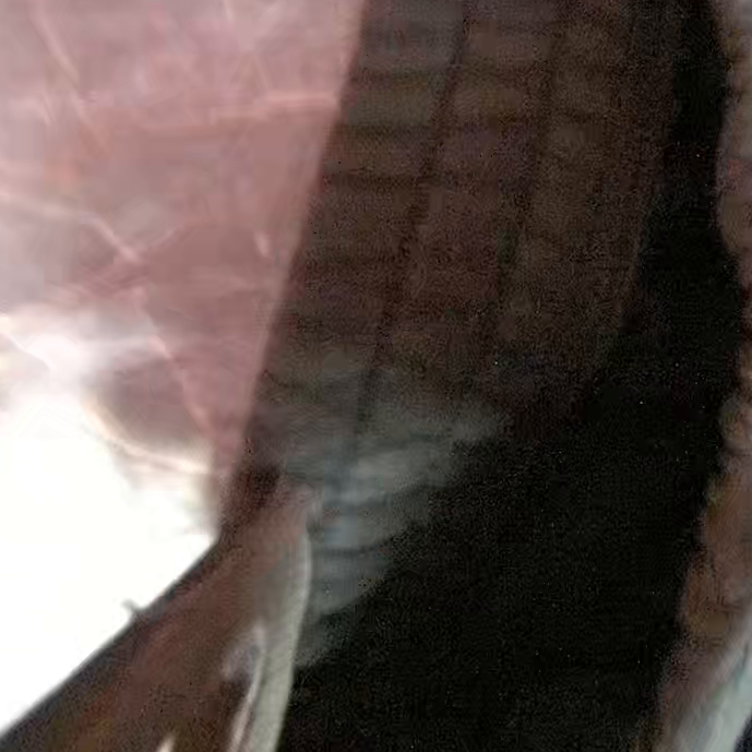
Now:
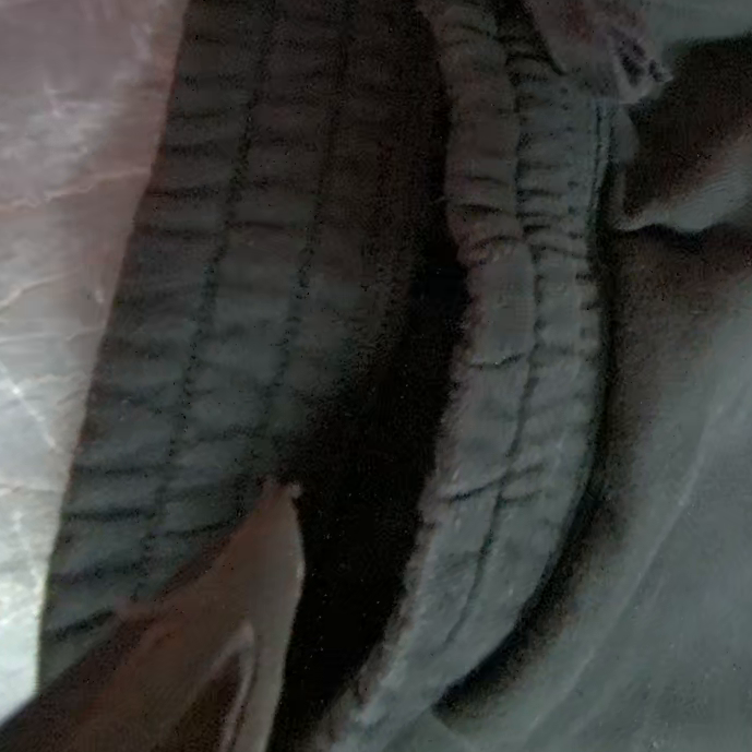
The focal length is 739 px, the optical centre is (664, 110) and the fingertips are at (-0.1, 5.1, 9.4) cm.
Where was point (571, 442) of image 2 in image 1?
out of view
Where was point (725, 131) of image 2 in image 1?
out of view
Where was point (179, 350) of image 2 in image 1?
[365, 334]
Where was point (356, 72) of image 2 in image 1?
out of view
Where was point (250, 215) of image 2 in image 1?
[454, 168]
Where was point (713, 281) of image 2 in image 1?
out of view
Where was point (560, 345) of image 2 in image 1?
out of view
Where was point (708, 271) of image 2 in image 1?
out of view
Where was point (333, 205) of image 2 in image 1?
[550, 164]
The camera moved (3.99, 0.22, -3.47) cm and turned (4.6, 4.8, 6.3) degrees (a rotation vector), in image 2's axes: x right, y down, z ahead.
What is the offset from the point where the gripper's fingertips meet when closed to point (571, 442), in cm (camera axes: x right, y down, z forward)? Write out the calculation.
In image 1: out of view, so can't triangulate
Estimated depth: about 13.9 cm
Right of the camera: about -1.8 cm
Down from the camera: about 5.8 cm
Offset = (right, down, depth) - fingertips = (-1.8, 5.8, 13.9) - (-0.1, 5.1, 9.4) = (-1.7, 0.7, 4.5) cm
Between the fingers? no
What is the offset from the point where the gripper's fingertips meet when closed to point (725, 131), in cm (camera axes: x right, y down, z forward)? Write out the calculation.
In image 1: out of view, so can't triangulate
Estimated depth: about 15.8 cm
Right of the camera = (x - centre x) * depth / focal length = (725 - 664) * 15.8 / 739 = 1.3 cm
Down from the camera = (y - centre y) * depth / focal length = (131 - 110) * 15.8 / 739 = 0.4 cm
Offset = (right, down, depth) - fingertips = (1.3, 0.4, 15.8) - (-0.1, 5.1, 9.4) = (1.4, -4.7, 6.4) cm
Between the fingers? no
